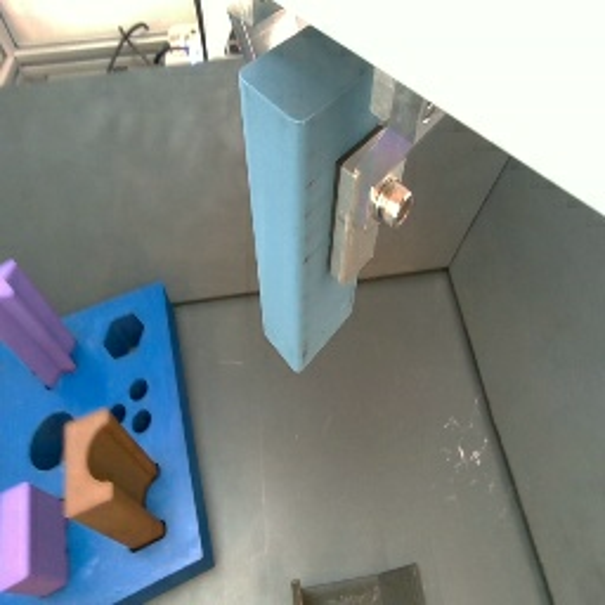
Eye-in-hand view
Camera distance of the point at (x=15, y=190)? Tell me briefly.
16.7 inches, roughly.
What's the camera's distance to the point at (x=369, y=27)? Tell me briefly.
Roughly 2.9 inches from the viewpoint.
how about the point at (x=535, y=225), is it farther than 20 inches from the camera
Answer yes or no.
No.
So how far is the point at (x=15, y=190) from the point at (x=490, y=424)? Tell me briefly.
Somewhere around 22.5 inches.
